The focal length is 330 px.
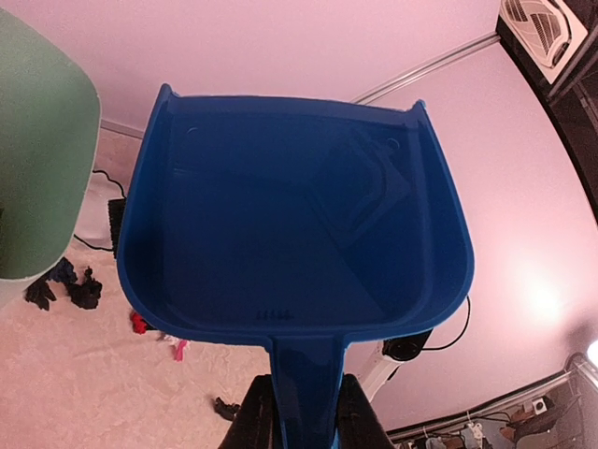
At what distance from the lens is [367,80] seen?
2.857ft

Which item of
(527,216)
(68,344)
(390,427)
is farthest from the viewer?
(390,427)

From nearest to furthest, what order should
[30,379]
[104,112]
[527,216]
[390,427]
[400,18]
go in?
[30,379], [104,112], [400,18], [527,216], [390,427]

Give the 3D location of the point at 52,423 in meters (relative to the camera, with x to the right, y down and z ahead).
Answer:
(-0.298, 0.239, 0.267)

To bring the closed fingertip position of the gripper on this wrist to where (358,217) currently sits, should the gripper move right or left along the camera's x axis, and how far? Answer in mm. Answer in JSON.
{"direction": "right", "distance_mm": 21}

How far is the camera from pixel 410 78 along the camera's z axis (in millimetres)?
900

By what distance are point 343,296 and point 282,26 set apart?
0.597m

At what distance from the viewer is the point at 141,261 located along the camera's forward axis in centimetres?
9.8

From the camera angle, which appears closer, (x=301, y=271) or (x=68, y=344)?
(x=301, y=271)

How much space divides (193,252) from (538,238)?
3.129ft

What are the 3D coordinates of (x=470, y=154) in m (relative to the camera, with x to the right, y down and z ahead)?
(0.486, -0.200, 0.843)

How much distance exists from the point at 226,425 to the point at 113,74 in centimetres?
66.2

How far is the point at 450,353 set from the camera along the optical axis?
84.3cm

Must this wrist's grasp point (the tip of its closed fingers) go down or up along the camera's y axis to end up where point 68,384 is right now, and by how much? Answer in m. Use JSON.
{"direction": "down", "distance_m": 0.153}

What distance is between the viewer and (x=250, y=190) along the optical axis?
12.7cm

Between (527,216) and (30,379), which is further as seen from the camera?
(527,216)

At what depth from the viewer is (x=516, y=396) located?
0.746 meters

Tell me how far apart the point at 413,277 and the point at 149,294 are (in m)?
0.093

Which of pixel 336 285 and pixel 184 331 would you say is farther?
pixel 336 285

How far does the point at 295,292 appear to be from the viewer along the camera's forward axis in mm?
113

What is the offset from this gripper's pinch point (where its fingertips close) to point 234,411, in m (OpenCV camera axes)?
(-0.121, 0.291, 0.440)

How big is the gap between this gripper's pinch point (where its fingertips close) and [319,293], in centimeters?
3.4

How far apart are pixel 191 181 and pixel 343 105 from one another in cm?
7.7

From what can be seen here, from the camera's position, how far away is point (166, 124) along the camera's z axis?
0.130 meters

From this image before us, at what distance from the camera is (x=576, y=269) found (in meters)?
0.701

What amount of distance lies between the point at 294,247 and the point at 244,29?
1.808 feet

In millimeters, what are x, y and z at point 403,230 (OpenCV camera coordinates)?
(41, 2, 126)
